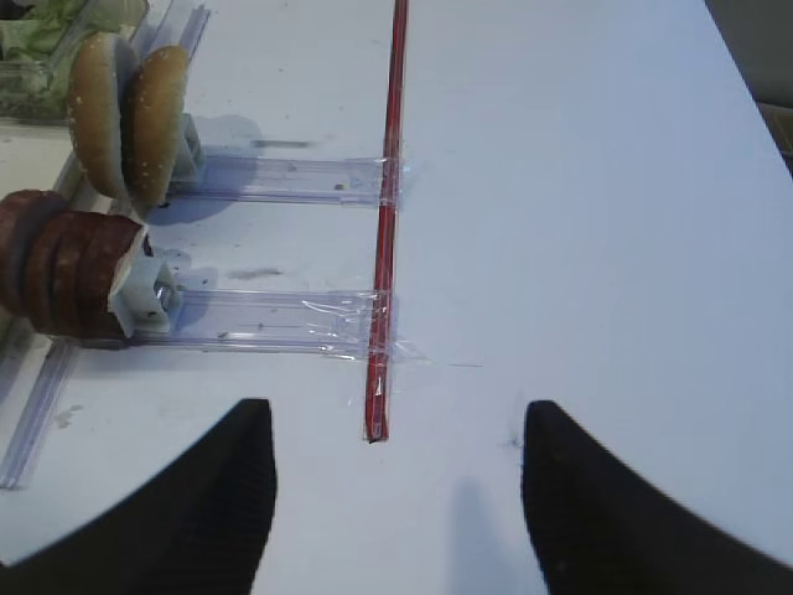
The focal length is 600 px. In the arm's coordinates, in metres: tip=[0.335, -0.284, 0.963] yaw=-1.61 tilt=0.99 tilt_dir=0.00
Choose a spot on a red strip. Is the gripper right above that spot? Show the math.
Red strip: pixel (392, 148)
Where the gripper would land: (421, 586)
Offset right in the image ≈ -0.015 m
Offset up in the image ≈ 0.273 m
Image right, in the arm's axes = (cos(yaw), sin(yaw)) = (cos(-1.61), sin(-1.61)) = (-0.039, -0.999)
Image up, in the arm's axes = (-sin(yaw), cos(yaw)) = (0.999, -0.039)
Move = offset right × image right + offset up × image up = -0.015 × (-0.039, -0.999) + 0.273 × (0.999, -0.039) = (0.273, 0.004) m
Goal = tip + move = (0.335, -0.284) + (0.273, 0.004) = (0.608, -0.280) m
Distance to move = √(0.273² + 0.004²) = 0.273 m
Lined up (within 0.02 m)? 0.273 ≥ 0.02, so no
